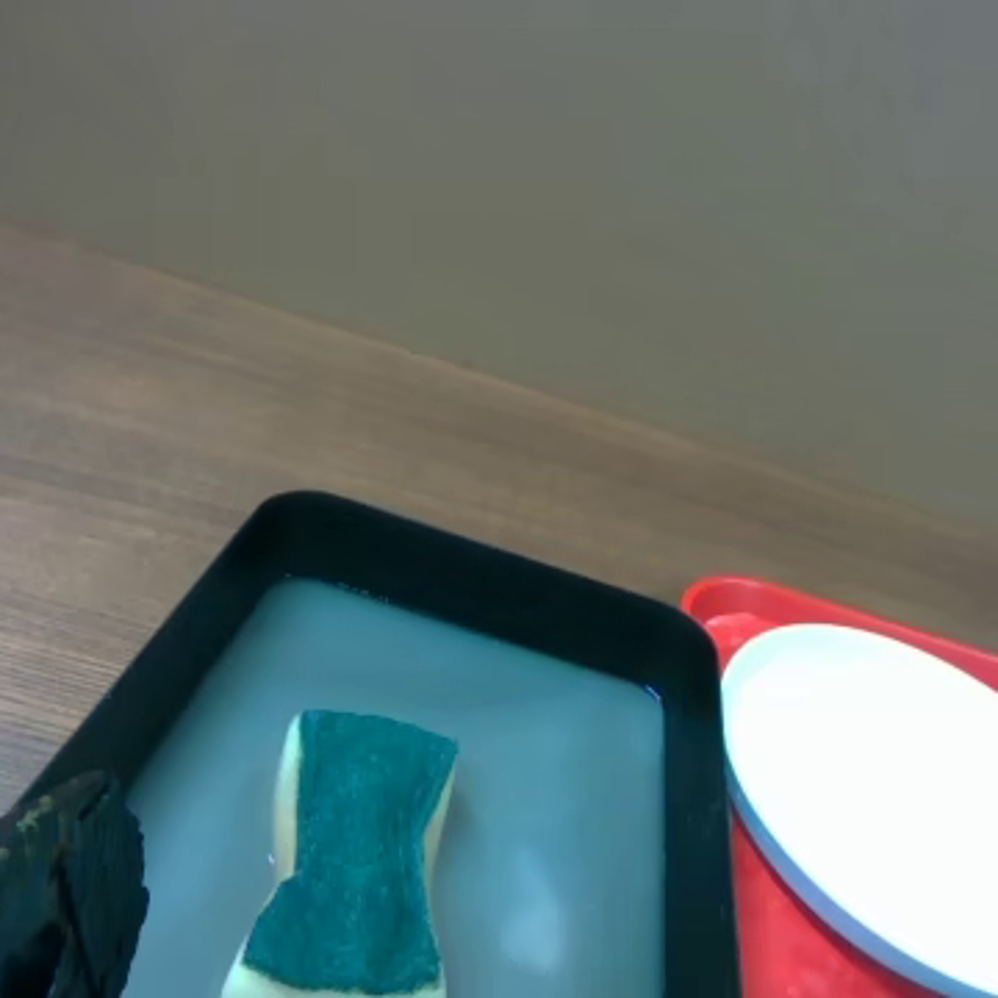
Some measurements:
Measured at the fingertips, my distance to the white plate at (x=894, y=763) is 341 mm.
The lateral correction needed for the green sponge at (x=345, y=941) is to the left.
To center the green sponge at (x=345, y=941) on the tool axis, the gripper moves 60 mm to the left and 122 mm down.
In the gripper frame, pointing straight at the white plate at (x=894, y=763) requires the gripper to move down.
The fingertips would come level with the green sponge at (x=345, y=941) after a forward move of 80 mm.
